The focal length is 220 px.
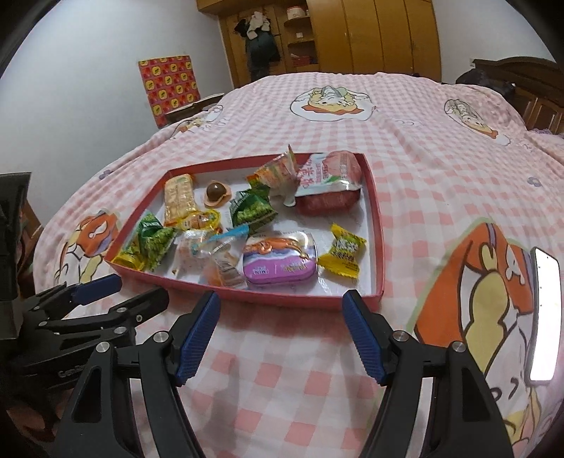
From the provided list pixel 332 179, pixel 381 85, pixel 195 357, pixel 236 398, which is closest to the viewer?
pixel 195 357

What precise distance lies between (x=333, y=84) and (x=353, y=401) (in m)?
0.911

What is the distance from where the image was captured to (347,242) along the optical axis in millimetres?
159

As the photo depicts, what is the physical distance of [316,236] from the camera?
19.4 cm

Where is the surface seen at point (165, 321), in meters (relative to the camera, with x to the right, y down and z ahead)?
(-0.105, 0.076, 0.163)

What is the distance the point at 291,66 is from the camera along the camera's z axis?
7.901 feet

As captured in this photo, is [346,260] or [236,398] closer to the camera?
[236,398]

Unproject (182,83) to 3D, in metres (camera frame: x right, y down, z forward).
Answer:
(-1.147, -1.763, 1.833)

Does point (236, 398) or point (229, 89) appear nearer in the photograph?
point (236, 398)

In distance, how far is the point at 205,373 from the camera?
0.129 meters

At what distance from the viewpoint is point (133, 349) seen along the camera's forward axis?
0.062m

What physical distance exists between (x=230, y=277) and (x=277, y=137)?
0.360m

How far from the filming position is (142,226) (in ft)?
0.656

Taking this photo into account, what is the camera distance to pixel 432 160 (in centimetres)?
23.9

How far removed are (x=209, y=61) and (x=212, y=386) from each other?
342.4 cm

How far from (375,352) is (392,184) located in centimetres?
21.2

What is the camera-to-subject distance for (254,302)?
0.156 m

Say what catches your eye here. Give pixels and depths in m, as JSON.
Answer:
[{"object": "yellow candy wrapper", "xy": [344, 255], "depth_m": 0.155}]
